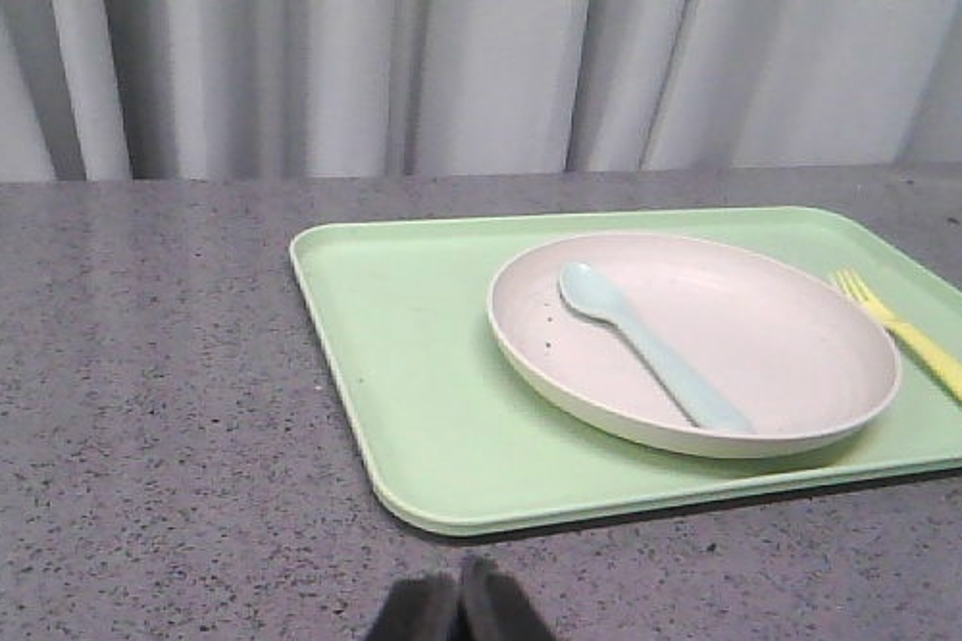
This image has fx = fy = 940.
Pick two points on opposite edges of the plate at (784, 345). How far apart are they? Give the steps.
Physical size ~ 19.1 cm
Edge pixels: (490, 309), (899, 383)
Size in pixels = sqrt((899 - 490)**2 + (383 - 309)**2) = 416 px
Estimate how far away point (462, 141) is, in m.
0.69
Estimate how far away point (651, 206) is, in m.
0.66
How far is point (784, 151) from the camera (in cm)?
77.3
